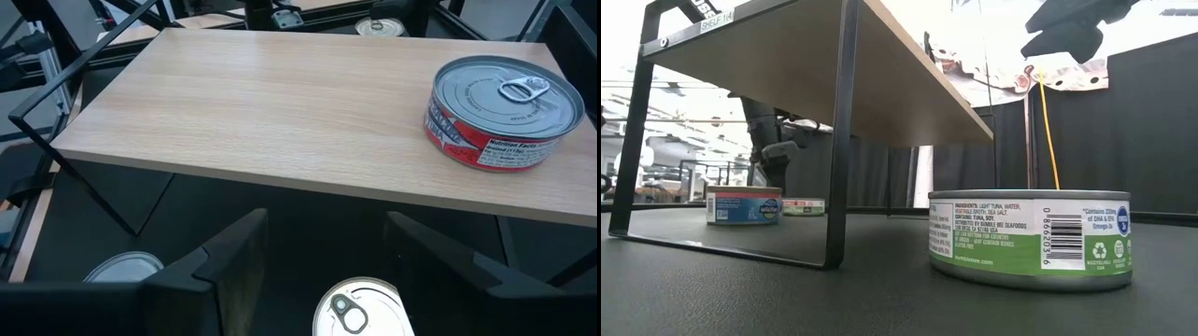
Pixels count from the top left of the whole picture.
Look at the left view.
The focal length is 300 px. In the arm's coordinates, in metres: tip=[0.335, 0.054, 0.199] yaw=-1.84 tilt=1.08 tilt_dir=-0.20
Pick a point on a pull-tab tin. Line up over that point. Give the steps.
Pull-tab tin: at (359, 312)
Where the gripper would land: (335, 282)
Error right in the picture ≈ 0.017 m
Error up in the picture ≈ 0.014 m (measured in the arm's xy plane; from this camera angle, the point appears below the landing spot)
Picture right, in the arm's axes = (cos(yaw), sin(yaw)) = (cos(-1.84), sin(-1.84)) = (-0.266, -0.964)
Picture up, in the arm's axes = (-sin(yaw), cos(yaw)) = (0.964, -0.266)
Move = error right × picture right + error up × picture up = 0.017 × (-0.266, -0.964) + 0.014 × (0.964, -0.266) = (0.009, -0.020) m
Target = tip + move = (0.335, 0.054) + (0.009, -0.020) = (0.344, 0.034) m
Distance to move = √(0.009² + (-0.020)²) = 0.022 m
Lined up to begin with (within 0.02 m)? 0.022 ≥ 0.02, so no
